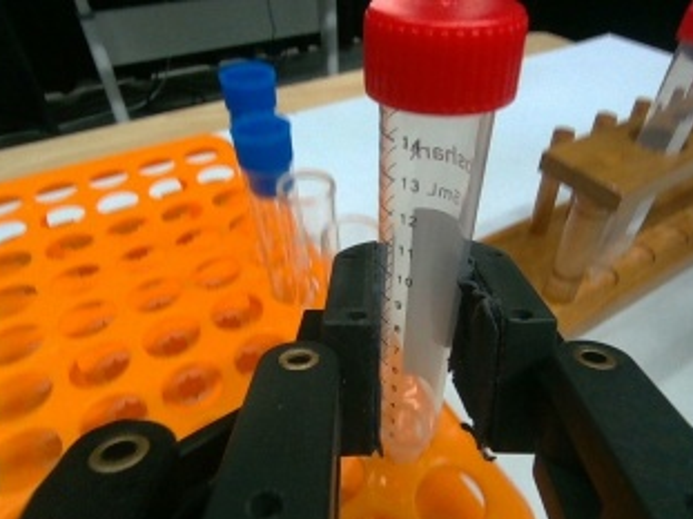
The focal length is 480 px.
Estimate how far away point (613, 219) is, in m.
0.195
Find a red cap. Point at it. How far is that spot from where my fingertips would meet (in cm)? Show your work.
Where the fingertips would meet: at (416, 296), depth ≈ 11.2 cm
Red cap: at (442, 45), depth ≈ 5.1 cm
Ahead = object depth - fingertip depth = 5.1 - 11.2 = -6.1 cm
Right of the fingertips ≈ -0.3 cm
Down from the fingertips ≈ -3.0 cm
Distance = sqrt(ahead^2 + right^2 + down^2) = sqrt((-6.1)^2 + (-0.3)^2 + (-3.0)^2) = 6.8 cm
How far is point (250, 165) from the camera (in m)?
0.130
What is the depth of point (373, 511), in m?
0.120
